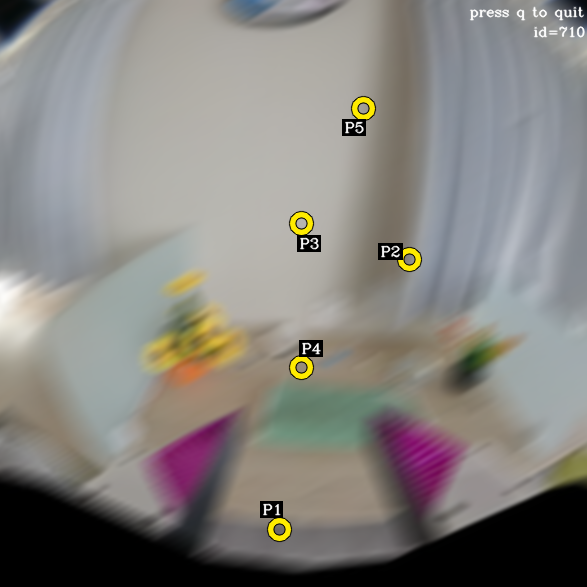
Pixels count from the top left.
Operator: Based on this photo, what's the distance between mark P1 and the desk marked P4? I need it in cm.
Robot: Approx. 87.3 cm
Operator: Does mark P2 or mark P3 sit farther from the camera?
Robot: Mark P3
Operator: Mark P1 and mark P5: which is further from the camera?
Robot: Mark P1
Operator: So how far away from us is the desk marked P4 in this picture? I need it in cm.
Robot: Approx. 78.0 cm
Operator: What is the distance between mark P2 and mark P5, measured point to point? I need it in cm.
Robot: Approx. 44.2 cm
